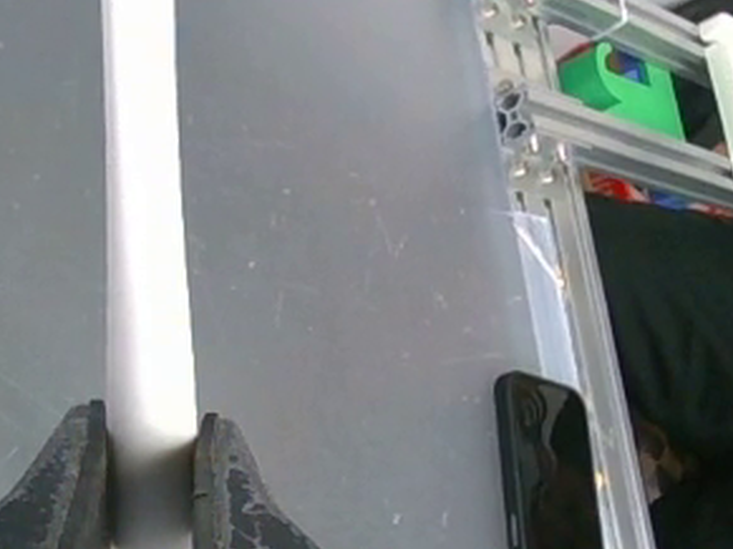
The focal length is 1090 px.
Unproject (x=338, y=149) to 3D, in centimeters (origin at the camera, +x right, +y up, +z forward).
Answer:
(-1.8, 6.9, 61.3)

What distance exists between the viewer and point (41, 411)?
42.9 cm

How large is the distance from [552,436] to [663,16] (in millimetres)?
412

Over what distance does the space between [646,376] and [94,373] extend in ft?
2.003

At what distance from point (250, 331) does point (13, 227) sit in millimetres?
130

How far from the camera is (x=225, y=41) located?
1.888ft

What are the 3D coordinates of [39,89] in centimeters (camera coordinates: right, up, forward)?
(-14.8, 8.4, 47.8)

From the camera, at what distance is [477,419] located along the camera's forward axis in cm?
62.6

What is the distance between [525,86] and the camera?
2.468ft

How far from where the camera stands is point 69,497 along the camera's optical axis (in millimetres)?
105

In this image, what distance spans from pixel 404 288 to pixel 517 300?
100 millimetres

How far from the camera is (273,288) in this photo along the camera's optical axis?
1.787ft

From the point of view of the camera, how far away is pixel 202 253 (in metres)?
0.518

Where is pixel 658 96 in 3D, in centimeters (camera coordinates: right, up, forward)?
(22.5, 13.9, 90.4)

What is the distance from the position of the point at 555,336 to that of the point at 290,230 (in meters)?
0.216

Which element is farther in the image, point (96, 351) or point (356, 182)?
point (356, 182)

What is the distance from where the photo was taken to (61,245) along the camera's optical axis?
462mm

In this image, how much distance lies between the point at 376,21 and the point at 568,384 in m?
0.253

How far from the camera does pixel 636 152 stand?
2.719ft
